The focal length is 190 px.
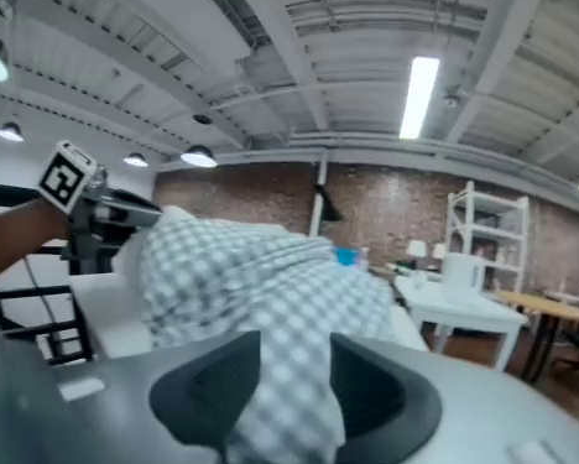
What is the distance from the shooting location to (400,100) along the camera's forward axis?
2.005 meters

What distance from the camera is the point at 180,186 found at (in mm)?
4910

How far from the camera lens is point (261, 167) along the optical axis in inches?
149.38

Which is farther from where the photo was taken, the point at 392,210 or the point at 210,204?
the point at 210,204

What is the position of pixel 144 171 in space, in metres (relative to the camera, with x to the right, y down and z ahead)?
(-4.616, -1.985, 4.969)

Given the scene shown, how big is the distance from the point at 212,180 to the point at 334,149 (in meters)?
2.962

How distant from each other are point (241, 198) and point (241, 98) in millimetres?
2086

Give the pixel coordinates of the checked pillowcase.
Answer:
[253, 270]

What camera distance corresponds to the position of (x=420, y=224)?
252.5cm

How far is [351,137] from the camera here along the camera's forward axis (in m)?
2.718

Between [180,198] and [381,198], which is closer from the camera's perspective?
[381,198]

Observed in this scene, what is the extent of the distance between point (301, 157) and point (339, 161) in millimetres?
727

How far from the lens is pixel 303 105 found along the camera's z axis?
8.520ft

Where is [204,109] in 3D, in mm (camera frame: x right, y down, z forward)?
(-1422, -2078, 2704)

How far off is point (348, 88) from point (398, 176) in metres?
1.545

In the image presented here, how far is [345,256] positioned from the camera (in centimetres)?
117.7

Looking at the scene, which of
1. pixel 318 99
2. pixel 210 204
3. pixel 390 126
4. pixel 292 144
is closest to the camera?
pixel 318 99

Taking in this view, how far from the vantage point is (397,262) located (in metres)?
2.325
